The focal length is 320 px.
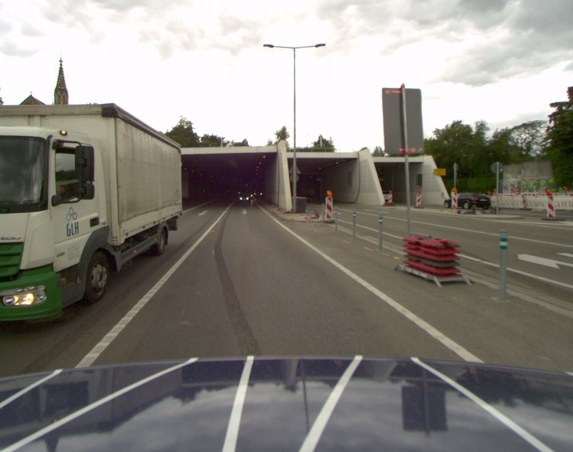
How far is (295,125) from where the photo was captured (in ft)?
69.1

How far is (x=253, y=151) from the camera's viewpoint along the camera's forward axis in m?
30.3

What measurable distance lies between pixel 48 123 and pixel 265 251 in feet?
20.0

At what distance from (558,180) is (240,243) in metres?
32.0

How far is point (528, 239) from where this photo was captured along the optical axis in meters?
11.1

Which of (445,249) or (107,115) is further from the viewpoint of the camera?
(445,249)

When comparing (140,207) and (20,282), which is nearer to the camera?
(20,282)

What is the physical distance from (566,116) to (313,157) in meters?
20.8

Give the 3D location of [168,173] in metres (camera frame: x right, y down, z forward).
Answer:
(-3.23, -1.43, 8.24)

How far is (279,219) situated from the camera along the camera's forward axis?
1895cm

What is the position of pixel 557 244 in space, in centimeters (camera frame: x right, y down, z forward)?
(759, 45, 1013)

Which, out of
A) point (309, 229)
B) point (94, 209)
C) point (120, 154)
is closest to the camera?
point (94, 209)

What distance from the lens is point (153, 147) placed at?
6883 millimetres

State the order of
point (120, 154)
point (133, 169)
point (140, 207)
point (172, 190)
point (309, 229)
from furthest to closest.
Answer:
point (309, 229)
point (172, 190)
point (140, 207)
point (133, 169)
point (120, 154)

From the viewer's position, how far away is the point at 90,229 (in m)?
4.26

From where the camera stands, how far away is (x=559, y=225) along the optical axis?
1528 centimetres

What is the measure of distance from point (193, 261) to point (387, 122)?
5.37 m

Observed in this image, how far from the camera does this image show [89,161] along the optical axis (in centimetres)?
432

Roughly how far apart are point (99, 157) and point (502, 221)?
18051 mm

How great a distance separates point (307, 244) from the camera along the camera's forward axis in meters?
10.3

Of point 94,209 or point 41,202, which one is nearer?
point 41,202

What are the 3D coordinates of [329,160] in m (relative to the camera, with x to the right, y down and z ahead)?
(5.08, -8.24, 39.88)

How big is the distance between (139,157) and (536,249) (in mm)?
10172
